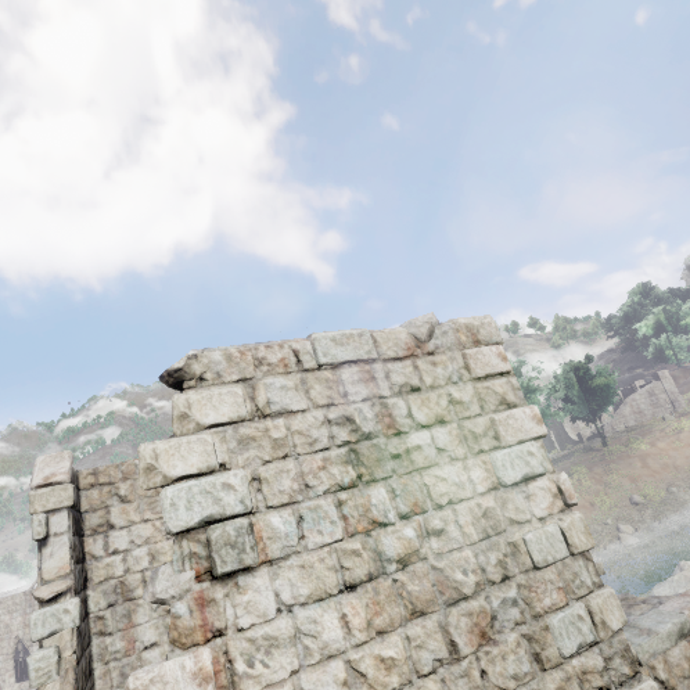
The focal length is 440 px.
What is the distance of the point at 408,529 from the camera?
444 centimetres

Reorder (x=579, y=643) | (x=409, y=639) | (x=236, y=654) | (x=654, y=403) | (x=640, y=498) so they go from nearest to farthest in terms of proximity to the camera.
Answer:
(x=236, y=654)
(x=409, y=639)
(x=579, y=643)
(x=640, y=498)
(x=654, y=403)

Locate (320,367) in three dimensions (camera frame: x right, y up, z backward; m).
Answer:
(-0.28, -0.27, -4.77)

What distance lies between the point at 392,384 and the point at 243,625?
8.94 feet

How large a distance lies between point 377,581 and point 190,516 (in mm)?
1819

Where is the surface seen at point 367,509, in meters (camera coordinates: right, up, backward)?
(0.21, -1.62, -4.36)

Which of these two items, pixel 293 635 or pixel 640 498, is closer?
pixel 293 635

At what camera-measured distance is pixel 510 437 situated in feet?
17.6

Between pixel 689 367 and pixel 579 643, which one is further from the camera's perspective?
pixel 689 367

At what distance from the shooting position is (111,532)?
26.1ft

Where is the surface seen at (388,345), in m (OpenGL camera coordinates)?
(0.49, -0.04, -5.26)

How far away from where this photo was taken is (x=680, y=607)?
704cm

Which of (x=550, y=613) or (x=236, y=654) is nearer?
(x=236, y=654)

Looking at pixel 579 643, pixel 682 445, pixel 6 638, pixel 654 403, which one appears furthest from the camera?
pixel 654 403

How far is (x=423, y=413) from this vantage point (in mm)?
5067

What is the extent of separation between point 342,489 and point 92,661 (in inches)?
249

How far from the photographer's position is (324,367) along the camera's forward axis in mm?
4793

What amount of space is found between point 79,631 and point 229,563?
14.9 ft

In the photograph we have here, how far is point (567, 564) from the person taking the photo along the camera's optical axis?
503cm

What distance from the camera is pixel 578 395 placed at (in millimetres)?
49745

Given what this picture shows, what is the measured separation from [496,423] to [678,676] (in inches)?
183

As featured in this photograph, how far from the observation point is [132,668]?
24.1 ft

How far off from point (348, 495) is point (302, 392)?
110 cm
